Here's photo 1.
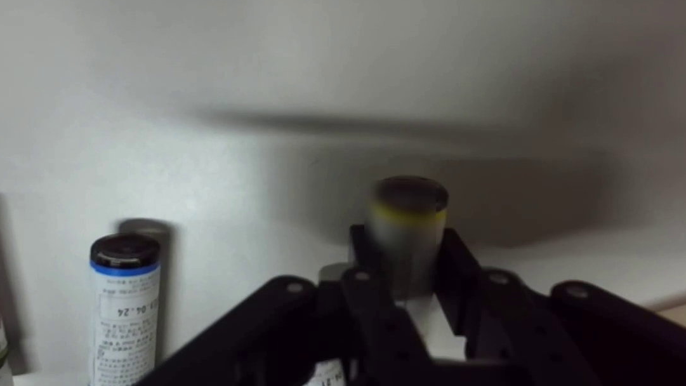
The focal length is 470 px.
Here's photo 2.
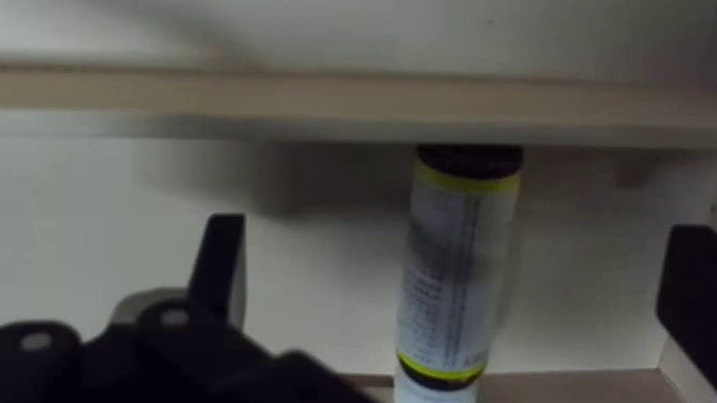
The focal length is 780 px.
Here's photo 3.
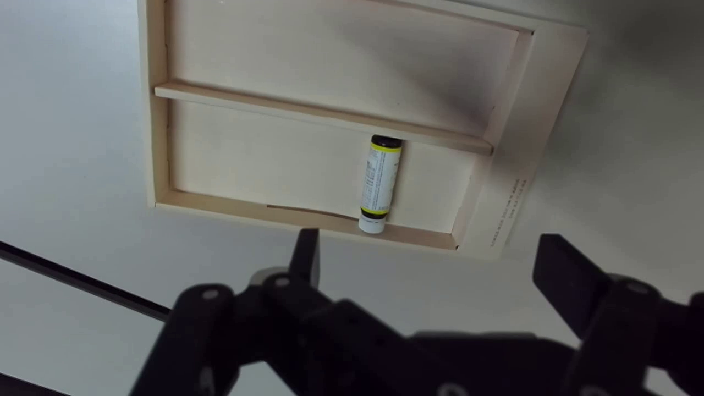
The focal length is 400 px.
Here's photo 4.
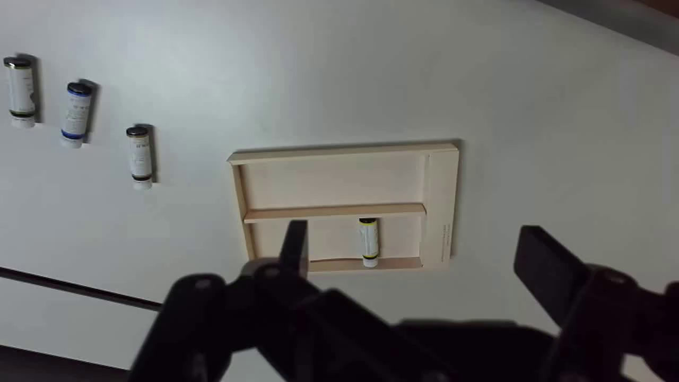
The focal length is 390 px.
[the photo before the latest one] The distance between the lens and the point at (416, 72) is 29cm.
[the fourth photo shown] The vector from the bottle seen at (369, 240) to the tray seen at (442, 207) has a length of 11cm.
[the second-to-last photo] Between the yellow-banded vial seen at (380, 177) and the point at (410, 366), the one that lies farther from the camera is the yellow-banded vial seen at (380, 177).
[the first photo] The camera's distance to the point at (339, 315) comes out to 12cm.
